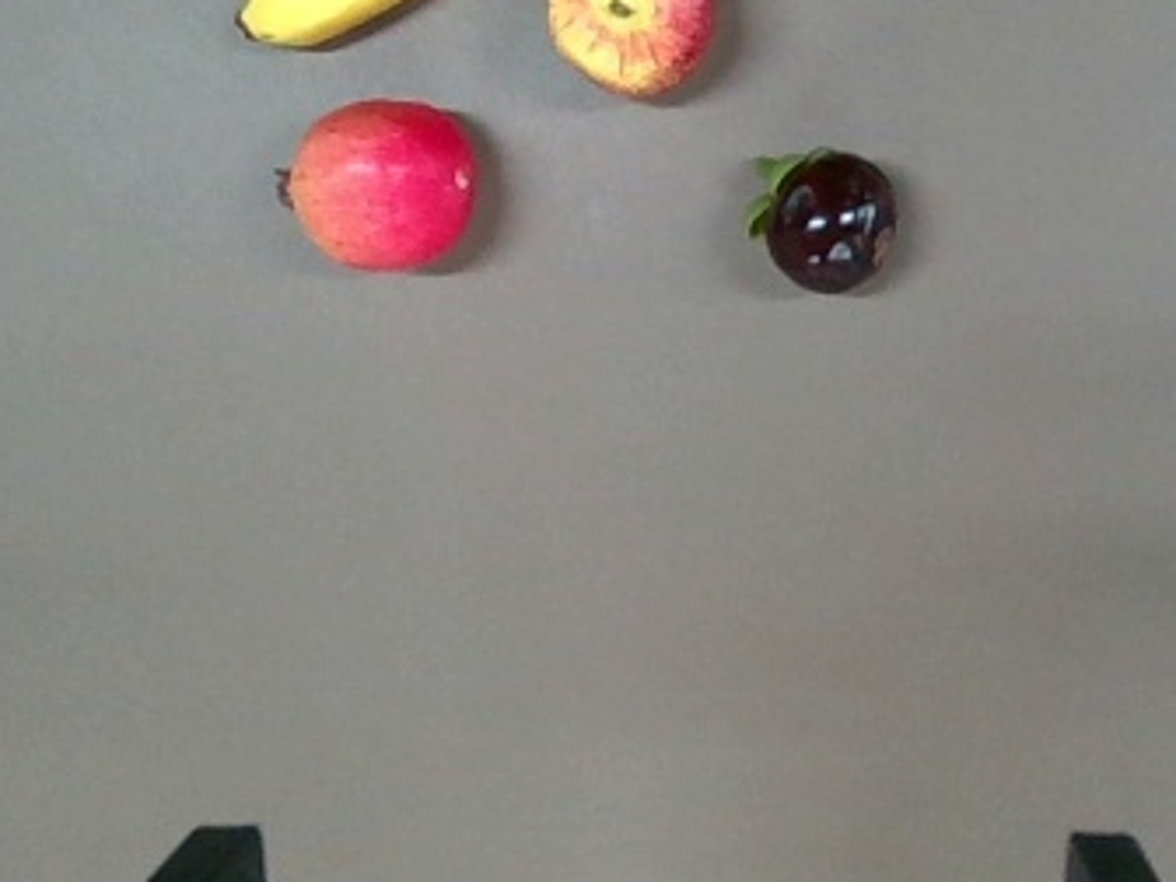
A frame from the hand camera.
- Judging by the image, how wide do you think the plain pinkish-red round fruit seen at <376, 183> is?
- 82 mm
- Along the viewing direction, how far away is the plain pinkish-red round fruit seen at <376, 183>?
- 576 mm
